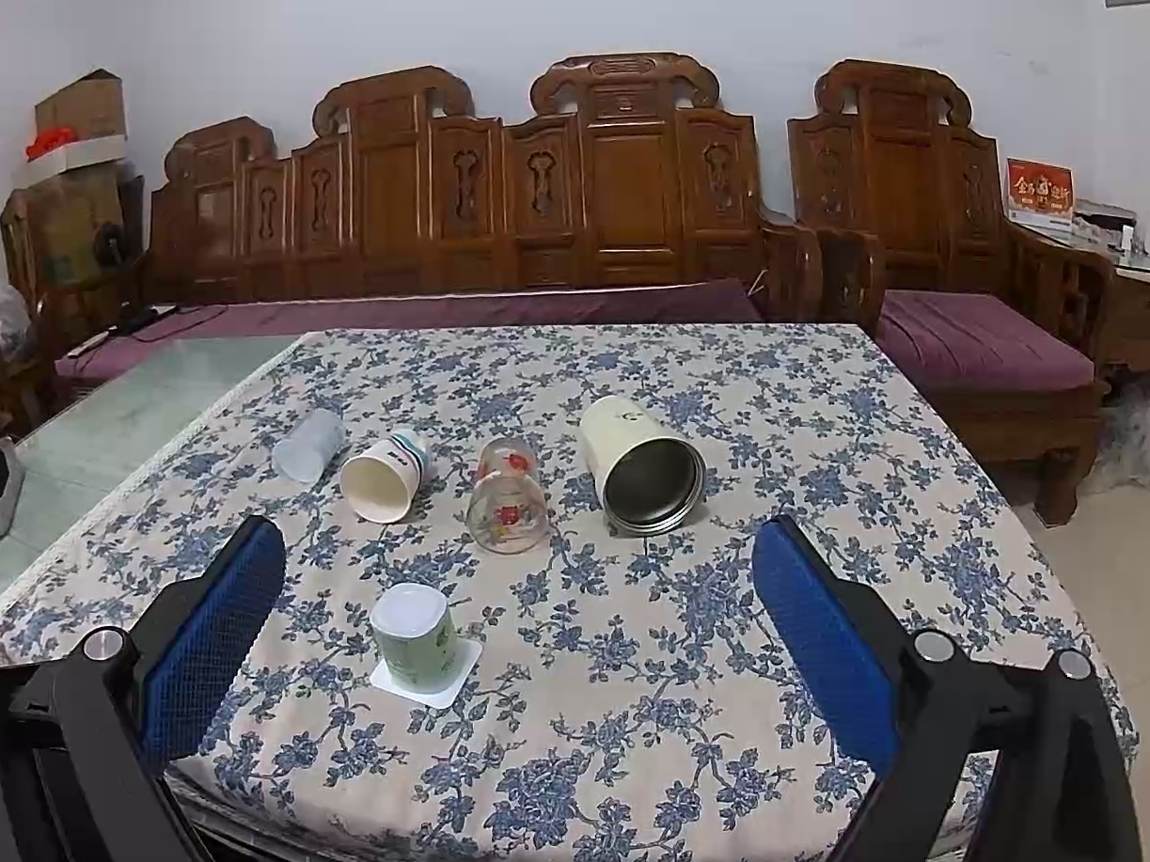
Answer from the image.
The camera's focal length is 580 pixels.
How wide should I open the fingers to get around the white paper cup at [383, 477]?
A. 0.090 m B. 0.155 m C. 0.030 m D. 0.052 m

A

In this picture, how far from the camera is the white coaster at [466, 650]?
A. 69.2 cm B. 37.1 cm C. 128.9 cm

B

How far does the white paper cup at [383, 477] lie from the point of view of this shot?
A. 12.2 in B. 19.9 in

B

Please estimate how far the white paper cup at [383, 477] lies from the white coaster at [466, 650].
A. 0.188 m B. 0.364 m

A

